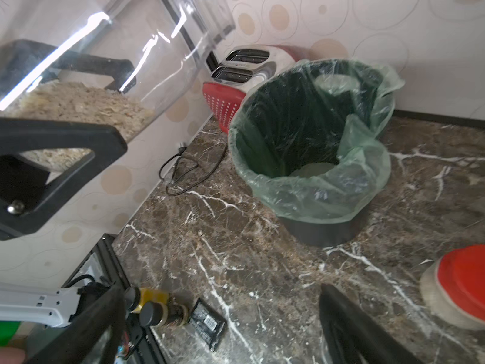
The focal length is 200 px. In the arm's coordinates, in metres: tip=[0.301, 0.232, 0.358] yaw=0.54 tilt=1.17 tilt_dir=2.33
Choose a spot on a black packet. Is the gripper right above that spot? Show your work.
Black packet: pixel (209, 324)
Going straight down, the gripper lands at: (317, 334)
Error right in the picture ≈ -0.203 m
Error up in the picture ≈ 0.018 m
Picture right, in the arm's axes = (cos(yaw), sin(yaw)) = (cos(0.54), sin(0.54)) = (0.858, 0.514)
Picture up, in the arm's axes = (-sin(yaw), cos(yaw)) = (-0.514, 0.858)
Move = error right × picture right + error up × picture up = -0.203 × (0.858, 0.514) + 0.018 × (-0.514, 0.858) = (-0.183, -0.089) m
New position = tip + move = (0.301, 0.232) + (-0.183, -0.089) = (0.118, 0.143) m
Distance to move = √((-0.183)² + (-0.089)²) = 0.203 m
Lined up (within 0.02 m)? 0.203 ≥ 0.02, so no
